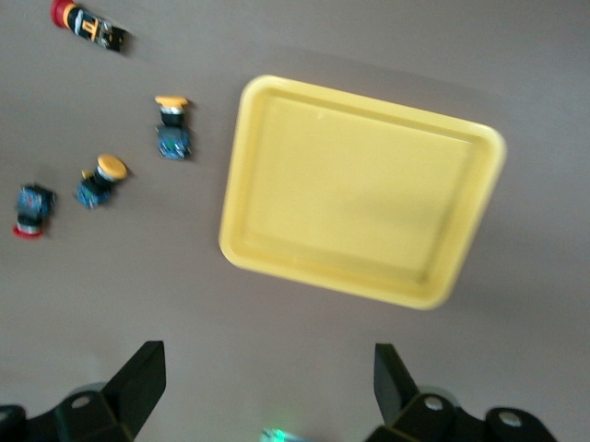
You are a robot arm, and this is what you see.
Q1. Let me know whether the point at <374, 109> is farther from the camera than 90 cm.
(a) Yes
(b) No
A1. b

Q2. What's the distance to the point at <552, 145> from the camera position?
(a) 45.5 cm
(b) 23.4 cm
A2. a

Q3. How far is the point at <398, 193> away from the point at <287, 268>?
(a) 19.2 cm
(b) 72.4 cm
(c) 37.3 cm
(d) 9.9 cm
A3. a

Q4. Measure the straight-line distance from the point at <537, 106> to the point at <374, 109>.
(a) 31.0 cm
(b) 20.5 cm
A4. b

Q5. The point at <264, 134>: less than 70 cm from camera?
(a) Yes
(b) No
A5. a

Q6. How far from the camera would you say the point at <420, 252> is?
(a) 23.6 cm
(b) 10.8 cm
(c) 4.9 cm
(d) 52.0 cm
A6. d

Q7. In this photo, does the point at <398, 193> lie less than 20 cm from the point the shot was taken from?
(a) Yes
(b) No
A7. b

